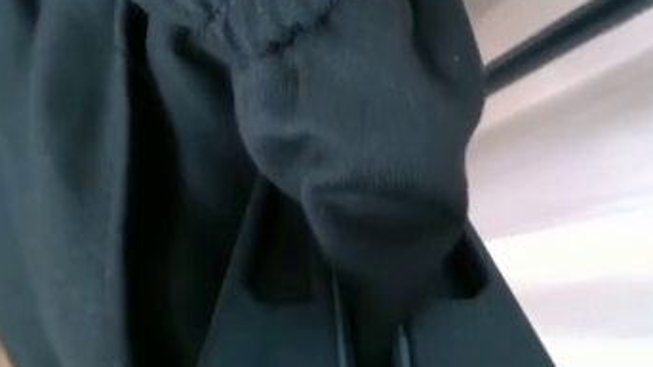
Compare pixel (610, 198) with pixel (539, 263): which one is closer to the camera? Answer: Pixel (610, 198).
Estimate the distance between the camera and pixel (558, 147). Measure in inches. Roughly is fine. Answer: About 27 in.
Find the distance between pixel (558, 232) and the camera. Measure in inches. Roughly is fine. Answer: About 28 in.
From where this photo was taken, how far away is pixel (600, 333) (inches)? Roughly is fine. Answer: About 30 in.
